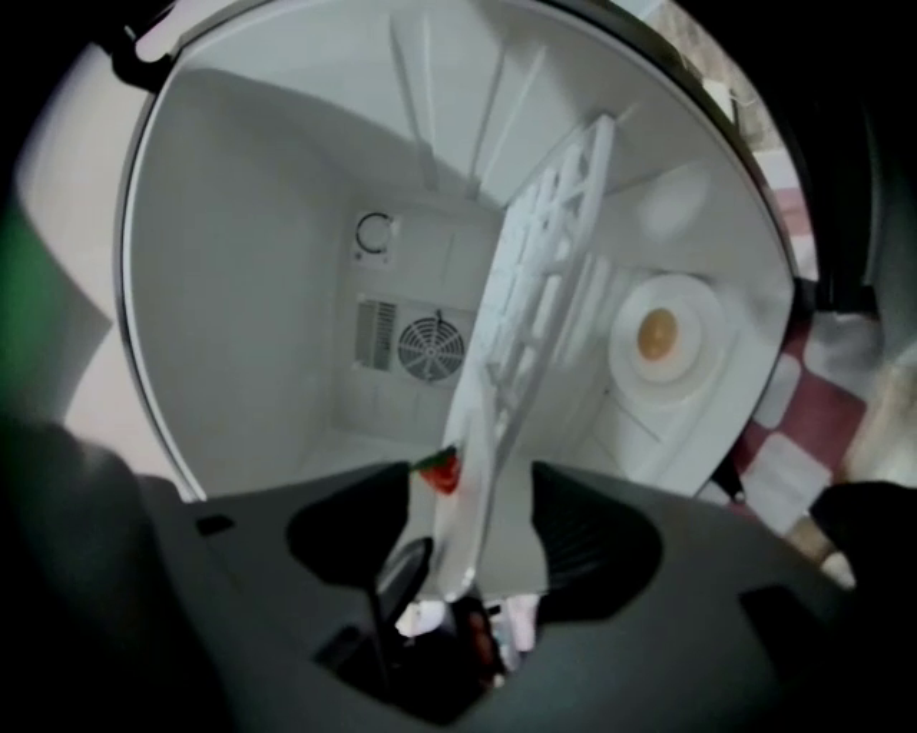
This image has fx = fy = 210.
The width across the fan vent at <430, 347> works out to 3.1 inches.
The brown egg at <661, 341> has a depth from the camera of 7.0 inches.
